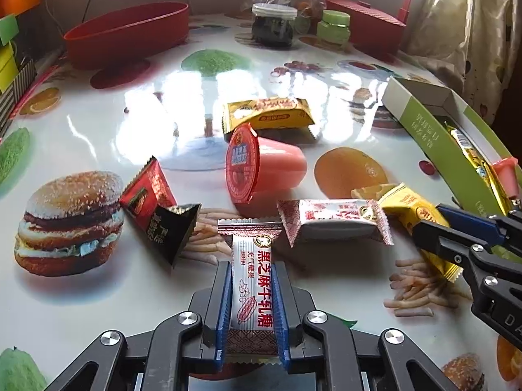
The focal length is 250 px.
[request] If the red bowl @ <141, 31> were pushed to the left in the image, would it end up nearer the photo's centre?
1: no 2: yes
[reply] 1
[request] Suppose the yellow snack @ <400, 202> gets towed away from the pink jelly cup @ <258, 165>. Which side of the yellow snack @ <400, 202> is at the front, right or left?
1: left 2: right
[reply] 2
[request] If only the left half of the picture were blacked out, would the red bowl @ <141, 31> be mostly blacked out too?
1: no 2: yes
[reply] 2
